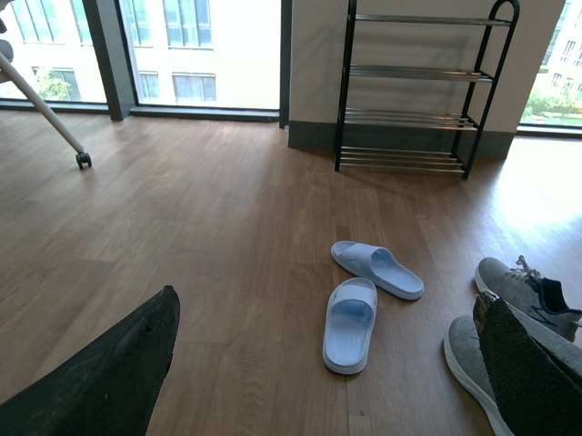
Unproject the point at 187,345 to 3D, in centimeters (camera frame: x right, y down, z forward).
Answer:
(-19.3, 23.2, 68.1)

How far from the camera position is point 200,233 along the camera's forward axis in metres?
0.997

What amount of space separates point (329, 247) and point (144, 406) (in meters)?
0.871

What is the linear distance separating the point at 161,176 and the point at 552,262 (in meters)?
1.227

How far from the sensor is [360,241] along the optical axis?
96.8cm

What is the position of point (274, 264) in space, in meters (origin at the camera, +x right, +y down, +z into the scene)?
(-0.040, 0.102, 0.880)

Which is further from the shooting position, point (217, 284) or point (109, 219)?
point (109, 219)

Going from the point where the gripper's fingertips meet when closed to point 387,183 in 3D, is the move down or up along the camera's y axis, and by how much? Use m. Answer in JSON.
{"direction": "up", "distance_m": 0.160}

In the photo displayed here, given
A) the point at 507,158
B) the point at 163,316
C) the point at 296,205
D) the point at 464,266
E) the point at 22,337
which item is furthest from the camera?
the point at 507,158

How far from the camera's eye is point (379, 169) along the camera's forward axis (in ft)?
4.495

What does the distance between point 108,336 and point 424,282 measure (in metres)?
0.840

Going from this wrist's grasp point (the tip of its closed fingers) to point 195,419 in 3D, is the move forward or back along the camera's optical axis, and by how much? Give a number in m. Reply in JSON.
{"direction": "forward", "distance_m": 0.464}

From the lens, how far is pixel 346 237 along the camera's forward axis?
98.0 cm

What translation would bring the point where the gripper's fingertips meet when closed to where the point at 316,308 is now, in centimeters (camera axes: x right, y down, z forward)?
(4.5, 15.9, 66.3)

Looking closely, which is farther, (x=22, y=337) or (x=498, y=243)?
(x=498, y=243)

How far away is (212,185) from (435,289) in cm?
78.9

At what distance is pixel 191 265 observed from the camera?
0.875m

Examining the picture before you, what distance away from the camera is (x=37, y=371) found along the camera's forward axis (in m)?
0.627

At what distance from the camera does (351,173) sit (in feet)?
4.383

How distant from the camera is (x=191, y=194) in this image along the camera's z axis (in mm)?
1193

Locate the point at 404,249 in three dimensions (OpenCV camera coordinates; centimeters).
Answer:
(29.4, 6.9, 93.7)

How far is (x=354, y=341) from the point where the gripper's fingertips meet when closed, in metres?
0.602

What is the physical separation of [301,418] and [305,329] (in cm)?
17.9

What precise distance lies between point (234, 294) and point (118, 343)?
0.737m

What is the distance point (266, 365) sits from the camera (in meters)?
0.648

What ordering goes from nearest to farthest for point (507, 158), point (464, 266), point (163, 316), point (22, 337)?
point (163, 316), point (22, 337), point (464, 266), point (507, 158)

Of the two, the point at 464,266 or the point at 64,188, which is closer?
the point at 464,266
